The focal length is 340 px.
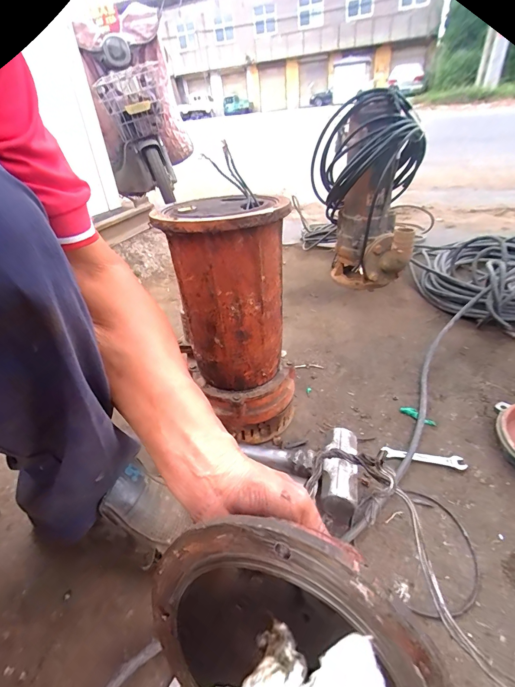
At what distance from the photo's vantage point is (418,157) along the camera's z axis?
0.912 meters

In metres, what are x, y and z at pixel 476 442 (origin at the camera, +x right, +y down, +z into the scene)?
(0.351, 0.158, 0.539)

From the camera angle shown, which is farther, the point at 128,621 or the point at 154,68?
the point at 154,68

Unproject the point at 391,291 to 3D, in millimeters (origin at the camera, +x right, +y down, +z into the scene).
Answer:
(399, -156, 1003)

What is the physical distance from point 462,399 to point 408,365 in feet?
0.423

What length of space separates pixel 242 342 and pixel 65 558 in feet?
1.193

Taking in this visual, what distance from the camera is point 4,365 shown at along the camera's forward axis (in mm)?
193

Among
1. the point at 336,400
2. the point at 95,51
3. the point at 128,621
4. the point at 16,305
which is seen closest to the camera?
the point at 16,305

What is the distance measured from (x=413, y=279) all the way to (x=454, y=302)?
0.656 feet

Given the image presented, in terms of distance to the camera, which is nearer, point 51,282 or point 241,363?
point 51,282

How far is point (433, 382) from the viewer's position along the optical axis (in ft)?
2.157

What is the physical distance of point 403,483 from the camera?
0.500m

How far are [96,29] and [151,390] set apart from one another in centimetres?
241.5

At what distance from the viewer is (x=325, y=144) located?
3.237ft

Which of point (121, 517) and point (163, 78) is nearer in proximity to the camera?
point (121, 517)

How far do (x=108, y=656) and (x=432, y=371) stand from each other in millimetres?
667

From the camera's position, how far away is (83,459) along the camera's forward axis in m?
0.276

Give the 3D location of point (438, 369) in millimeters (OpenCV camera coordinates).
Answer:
(370, 53, 688)

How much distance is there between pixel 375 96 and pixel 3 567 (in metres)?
1.197

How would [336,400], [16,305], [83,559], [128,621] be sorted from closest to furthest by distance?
[16,305] → [128,621] → [83,559] → [336,400]

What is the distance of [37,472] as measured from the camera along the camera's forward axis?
1.141ft

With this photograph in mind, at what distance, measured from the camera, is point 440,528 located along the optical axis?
44.5 centimetres

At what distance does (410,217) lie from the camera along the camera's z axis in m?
1.506
